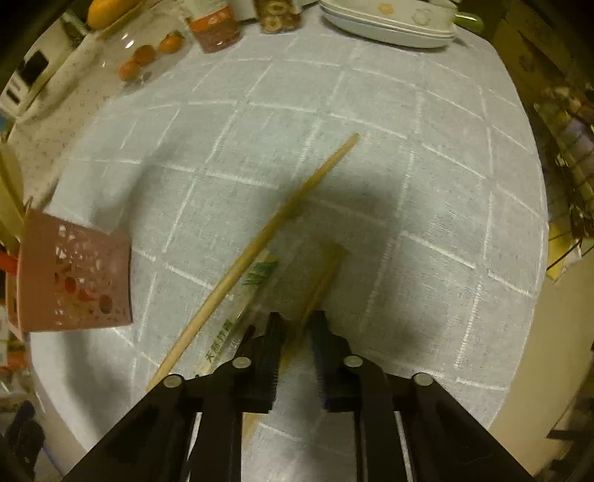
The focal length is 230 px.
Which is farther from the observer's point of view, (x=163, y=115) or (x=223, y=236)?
(x=163, y=115)

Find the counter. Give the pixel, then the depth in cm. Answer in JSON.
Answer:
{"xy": [427, 185], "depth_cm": 12.7}

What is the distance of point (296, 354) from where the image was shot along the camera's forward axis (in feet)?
0.401

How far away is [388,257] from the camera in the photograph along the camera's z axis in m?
0.124

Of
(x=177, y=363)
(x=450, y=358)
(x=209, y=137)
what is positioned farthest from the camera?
(x=209, y=137)

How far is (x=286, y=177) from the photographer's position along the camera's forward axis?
5.46 inches

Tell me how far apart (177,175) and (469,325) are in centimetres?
23.2

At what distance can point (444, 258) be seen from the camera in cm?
11.9

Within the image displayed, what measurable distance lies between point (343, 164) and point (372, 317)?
3.76 inches

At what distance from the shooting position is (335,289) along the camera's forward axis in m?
0.125

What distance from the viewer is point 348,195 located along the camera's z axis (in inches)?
5.21

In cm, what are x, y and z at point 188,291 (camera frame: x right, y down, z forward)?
(-7.1, 2.0, 13.6)

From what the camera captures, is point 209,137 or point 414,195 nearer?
point 414,195

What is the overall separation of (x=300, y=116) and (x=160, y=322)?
179 mm

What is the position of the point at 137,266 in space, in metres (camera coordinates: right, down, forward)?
(-0.124, 0.004, 0.144)

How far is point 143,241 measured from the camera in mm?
146

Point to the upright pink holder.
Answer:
(74, 278)

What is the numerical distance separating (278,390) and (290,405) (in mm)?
12

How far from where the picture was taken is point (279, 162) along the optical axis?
5.55 inches
